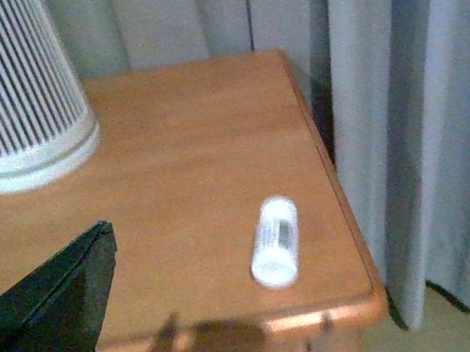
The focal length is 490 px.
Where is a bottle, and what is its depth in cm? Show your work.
Pixel: (275, 240)
Edge pixels: (254, 242), (298, 242)
Apparent size = 298 - 254 = 44 px
Real size ≈ 3.0 cm
Distance = focal length × real size / apparent size = 490 × 3.0 / 44 = 33.4 cm
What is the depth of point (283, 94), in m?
0.55
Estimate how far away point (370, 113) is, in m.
0.65
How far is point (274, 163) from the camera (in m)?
0.45
